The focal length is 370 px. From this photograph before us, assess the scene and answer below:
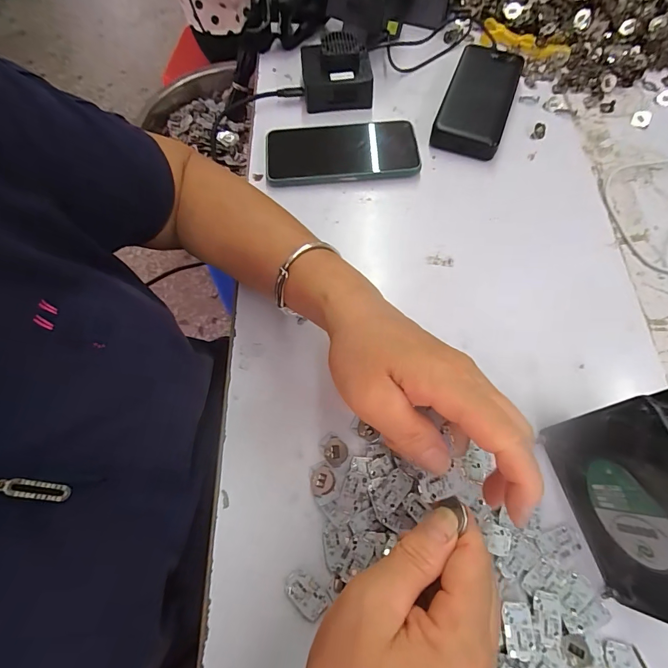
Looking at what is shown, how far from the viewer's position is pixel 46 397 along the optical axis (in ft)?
0.648

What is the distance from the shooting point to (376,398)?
18.7 centimetres

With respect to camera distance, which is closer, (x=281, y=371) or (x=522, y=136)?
(x=281, y=371)

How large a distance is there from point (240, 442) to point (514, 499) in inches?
8.09

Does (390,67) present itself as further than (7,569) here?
Yes

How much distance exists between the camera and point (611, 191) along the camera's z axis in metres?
0.380

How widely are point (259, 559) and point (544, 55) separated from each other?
2.086ft

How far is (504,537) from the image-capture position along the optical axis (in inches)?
9.45

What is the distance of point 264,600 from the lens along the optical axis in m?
0.251

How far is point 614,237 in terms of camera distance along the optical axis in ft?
1.169

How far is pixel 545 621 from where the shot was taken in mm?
227

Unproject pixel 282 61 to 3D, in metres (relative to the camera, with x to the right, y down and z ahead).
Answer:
(-0.061, -0.336, 0.478)

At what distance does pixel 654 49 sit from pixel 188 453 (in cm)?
68.8

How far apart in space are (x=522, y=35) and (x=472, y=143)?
212mm

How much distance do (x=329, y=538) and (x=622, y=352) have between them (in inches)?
11.30

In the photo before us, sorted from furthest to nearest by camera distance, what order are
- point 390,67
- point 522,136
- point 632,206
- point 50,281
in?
point 390,67
point 522,136
point 632,206
point 50,281

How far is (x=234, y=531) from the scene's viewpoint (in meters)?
0.271

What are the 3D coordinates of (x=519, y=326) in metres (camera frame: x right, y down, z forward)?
(0.170, -0.005, 0.328)

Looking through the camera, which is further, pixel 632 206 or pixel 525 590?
pixel 632 206

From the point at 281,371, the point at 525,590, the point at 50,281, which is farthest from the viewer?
the point at 281,371

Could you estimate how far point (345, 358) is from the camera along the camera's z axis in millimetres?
199

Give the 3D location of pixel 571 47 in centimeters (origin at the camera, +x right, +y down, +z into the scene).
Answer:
(29.9, -35.7, 45.9)

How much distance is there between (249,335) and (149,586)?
0.614ft
